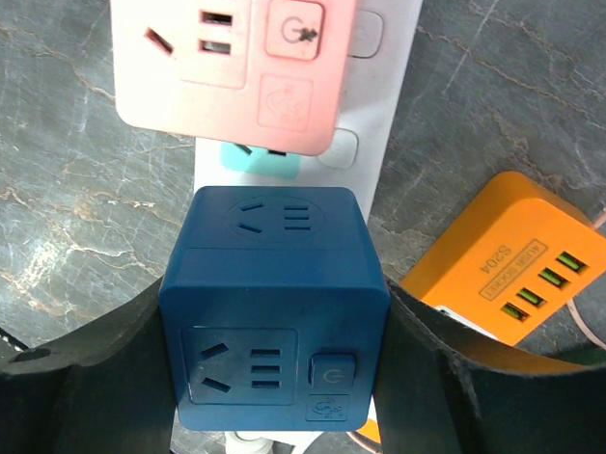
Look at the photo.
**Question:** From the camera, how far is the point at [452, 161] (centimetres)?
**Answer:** 19.4 cm.

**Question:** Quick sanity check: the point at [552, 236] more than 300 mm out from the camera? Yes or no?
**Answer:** No.

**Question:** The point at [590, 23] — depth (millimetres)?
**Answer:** 164 mm.

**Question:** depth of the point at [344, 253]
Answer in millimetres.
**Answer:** 117 mm.

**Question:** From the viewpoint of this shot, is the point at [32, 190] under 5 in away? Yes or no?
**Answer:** No.

